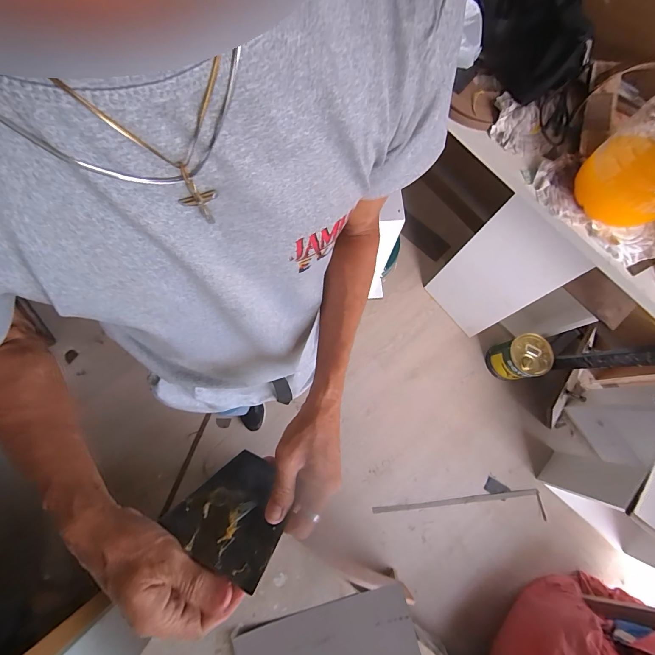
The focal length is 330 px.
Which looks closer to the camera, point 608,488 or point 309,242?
point 309,242

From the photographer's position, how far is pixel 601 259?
0.753 metres

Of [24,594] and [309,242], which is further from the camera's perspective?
[24,594]

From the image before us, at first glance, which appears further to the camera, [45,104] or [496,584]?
[496,584]

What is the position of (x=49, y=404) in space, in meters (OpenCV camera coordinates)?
(-0.269, 0.074, 0.316)

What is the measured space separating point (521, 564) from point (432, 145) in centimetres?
166.5

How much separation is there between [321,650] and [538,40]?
149.3cm

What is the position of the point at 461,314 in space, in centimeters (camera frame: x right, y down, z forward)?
(59.7, -5.6, 145.7)

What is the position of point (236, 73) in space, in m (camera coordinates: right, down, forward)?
(-0.038, -0.108, 0.139)

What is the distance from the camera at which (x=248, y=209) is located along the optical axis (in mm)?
198

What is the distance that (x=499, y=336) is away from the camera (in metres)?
1.441

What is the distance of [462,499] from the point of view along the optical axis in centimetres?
133.0

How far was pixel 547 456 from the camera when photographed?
1.402 metres

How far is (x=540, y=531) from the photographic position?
1.341 meters

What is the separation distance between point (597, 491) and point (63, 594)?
6.806ft

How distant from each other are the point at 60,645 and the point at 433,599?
117.2 cm

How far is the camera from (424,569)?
50.41 inches

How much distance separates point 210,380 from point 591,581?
1.720 m

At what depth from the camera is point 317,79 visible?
0.521 feet

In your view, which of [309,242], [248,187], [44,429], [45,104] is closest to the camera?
[45,104]

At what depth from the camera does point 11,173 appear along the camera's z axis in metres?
0.138

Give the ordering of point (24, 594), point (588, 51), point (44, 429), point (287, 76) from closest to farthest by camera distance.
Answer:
point (287, 76), point (44, 429), point (588, 51), point (24, 594)

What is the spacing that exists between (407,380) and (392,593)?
2.602 ft
